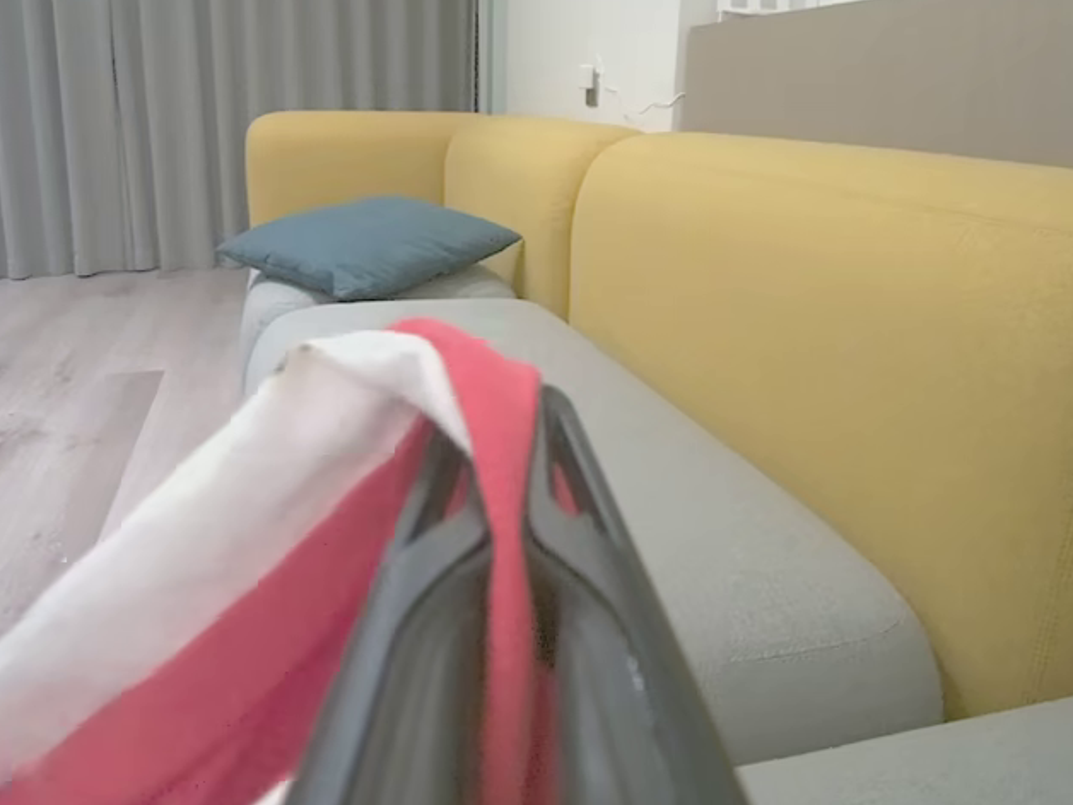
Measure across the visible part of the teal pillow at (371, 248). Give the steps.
Actual span: about 50.1 cm
Endpoints: (260, 272), (494, 223)
Apparent span = sqrt((494 - 260)^2 + (272 - 223)^2) = 239 px
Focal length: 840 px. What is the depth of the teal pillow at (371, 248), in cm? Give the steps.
Depth = focal length * actual span / apparent span = 840 * 50.1 / 239 = 176.1 cm
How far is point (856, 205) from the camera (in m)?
0.859
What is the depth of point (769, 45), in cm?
149.8
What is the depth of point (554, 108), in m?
2.616
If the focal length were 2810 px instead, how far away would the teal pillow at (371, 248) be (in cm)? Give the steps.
Depth = focal length * actual span / apparent span = 2810 * 50.1 / 239 = 589.0 cm
